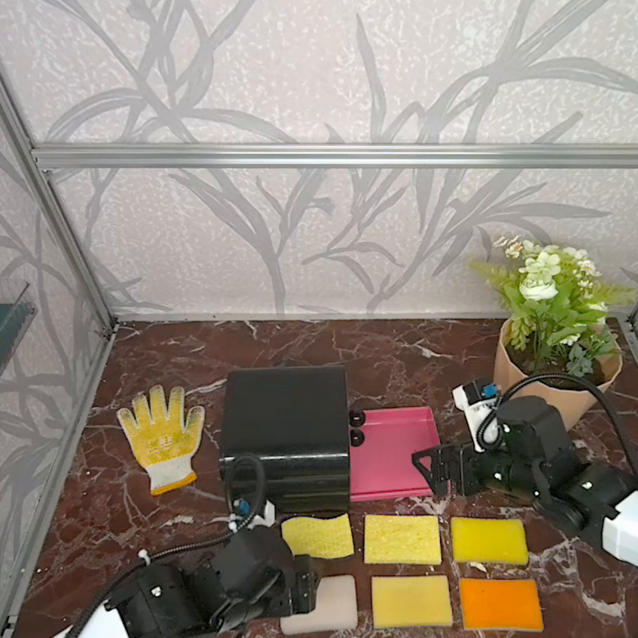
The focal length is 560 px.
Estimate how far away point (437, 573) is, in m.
0.879
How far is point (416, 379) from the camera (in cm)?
112.5
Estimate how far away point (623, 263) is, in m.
1.172
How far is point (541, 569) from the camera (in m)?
0.883
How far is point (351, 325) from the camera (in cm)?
122.6
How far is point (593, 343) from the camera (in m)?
0.948
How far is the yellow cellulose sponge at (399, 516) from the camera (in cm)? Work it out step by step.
Opposite edges: (363, 516), (435, 515)
True size ≈ 11.9 cm
Size in the image = sqrt((435 - 363)^2 + (516 - 515)^2) = 72 px
Depth = focal length * true size / size in the image = 560 * 11.9 / 72 = 92.6 cm
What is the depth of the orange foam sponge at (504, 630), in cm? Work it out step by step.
Opposite edges: (465, 629), (542, 630)
True size ≈ 11.1 cm
Size in the image = sqrt((542 - 465)^2 + (630 - 629)^2) = 77 px
Depth = focal length * true size / size in the image = 560 * 11.1 / 77 = 80.7 cm
